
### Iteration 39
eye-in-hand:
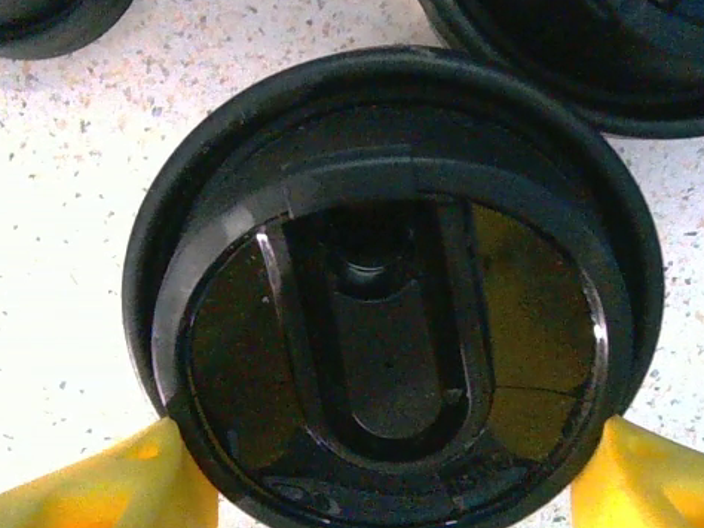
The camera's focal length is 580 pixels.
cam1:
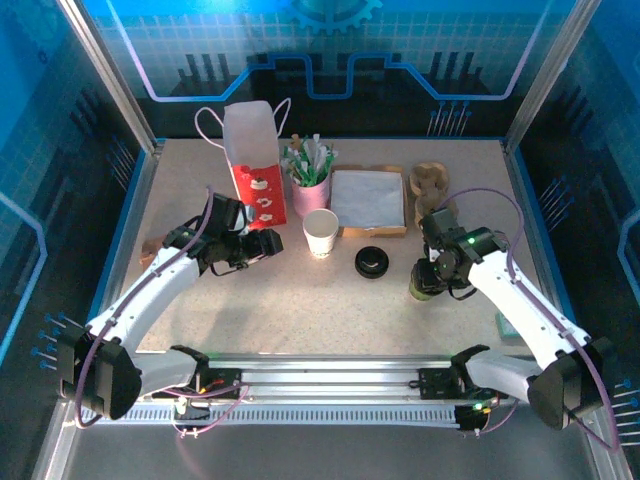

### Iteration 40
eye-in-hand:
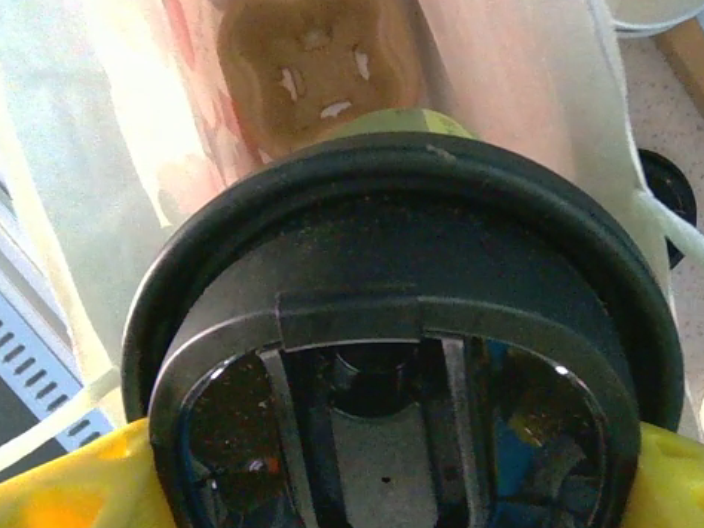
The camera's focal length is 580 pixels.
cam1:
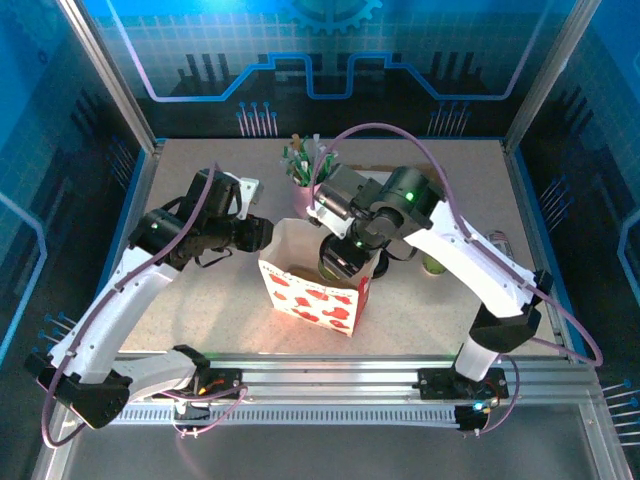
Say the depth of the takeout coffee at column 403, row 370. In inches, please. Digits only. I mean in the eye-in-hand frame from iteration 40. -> 3.0
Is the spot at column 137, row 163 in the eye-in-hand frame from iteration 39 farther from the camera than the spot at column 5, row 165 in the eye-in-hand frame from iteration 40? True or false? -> true
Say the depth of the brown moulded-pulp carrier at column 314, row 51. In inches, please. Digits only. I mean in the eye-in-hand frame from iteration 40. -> 13.9
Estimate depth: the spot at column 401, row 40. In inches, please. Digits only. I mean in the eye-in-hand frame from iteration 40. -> 13.0
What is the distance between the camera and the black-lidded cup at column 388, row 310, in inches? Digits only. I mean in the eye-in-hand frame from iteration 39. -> 3.2
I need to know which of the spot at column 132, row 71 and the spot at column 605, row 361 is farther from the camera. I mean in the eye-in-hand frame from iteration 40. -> spot at column 132, row 71
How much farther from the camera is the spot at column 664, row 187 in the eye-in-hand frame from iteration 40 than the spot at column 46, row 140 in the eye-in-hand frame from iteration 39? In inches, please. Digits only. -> 5.3
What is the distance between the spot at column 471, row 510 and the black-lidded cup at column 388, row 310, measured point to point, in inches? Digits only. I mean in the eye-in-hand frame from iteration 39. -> 1.4
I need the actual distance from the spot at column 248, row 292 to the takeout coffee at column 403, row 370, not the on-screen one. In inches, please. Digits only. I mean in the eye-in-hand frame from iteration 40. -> 0.9
